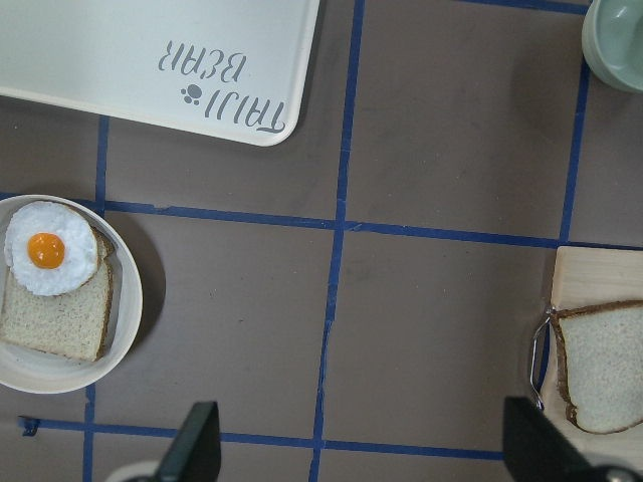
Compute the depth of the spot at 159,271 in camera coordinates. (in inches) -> The distance from the camera to the spot at 159,271 is 19.0 inches.
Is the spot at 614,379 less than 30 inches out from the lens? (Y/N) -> Y
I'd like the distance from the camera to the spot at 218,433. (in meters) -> The depth of the spot at 218,433 is 0.147 meters.
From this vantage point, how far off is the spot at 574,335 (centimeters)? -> In this image, the depth of the spot at 574,335 is roughly 47.4 centimeters.
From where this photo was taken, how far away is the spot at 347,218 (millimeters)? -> Looking through the camera, the spot at 347,218 is about 482 millimeters away.
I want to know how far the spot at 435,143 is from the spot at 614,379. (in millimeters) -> The Euclidean distance from the spot at 435,143 to the spot at 614,379 measures 307 millimeters.
